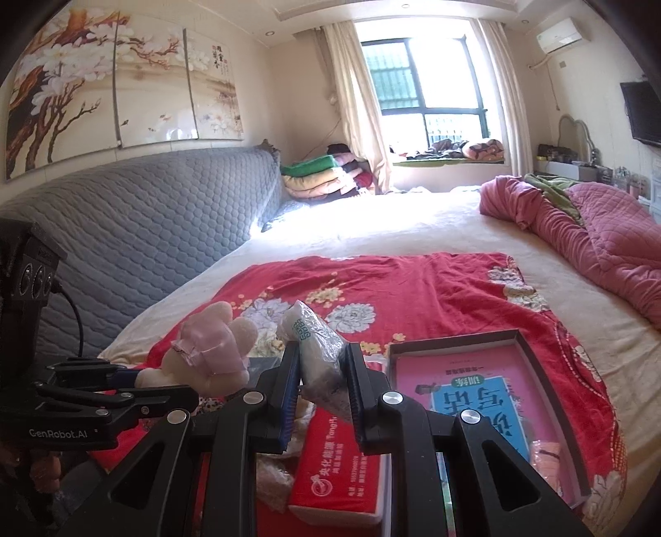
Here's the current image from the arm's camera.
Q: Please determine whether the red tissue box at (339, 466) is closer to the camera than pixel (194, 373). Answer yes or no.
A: No
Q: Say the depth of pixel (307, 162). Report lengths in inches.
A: ~75.8in
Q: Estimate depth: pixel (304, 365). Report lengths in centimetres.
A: ~10.4cm
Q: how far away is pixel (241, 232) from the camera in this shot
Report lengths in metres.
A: ~1.311m
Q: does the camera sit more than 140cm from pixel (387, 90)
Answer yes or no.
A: Yes
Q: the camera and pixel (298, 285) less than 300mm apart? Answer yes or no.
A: No
